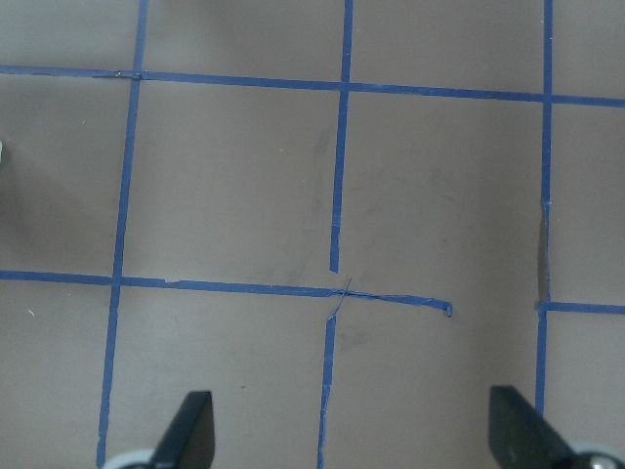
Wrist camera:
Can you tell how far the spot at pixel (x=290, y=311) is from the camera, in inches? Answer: 19.9 in.
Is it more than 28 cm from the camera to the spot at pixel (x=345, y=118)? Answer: Yes.
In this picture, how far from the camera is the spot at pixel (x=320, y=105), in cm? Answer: 52.3 cm.
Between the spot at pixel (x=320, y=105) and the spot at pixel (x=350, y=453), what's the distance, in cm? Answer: 39.1 cm.
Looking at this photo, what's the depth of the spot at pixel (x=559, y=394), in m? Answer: 0.499 m.
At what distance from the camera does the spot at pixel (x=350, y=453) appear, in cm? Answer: 49.5 cm.
